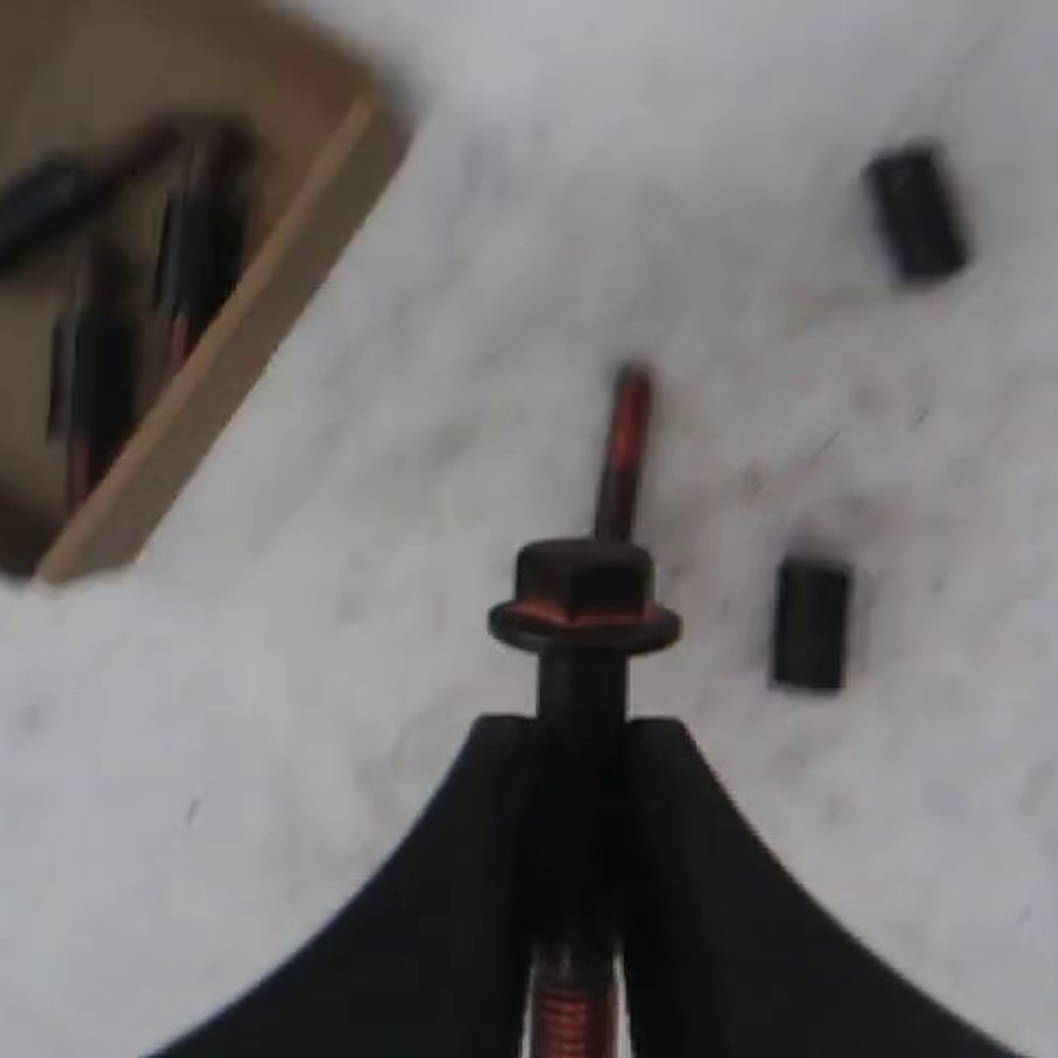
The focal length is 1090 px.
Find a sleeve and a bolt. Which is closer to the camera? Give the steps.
Sleeve: at (807, 624), depth ≈ 26.8 cm
Bolt: at (587, 600), depth ≈ 11.1 cm
Compare the depths: 11.1 < 26.8
Closer to the camera: bolt
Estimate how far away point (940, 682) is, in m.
0.28
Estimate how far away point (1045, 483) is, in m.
0.28
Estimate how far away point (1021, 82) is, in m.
0.29
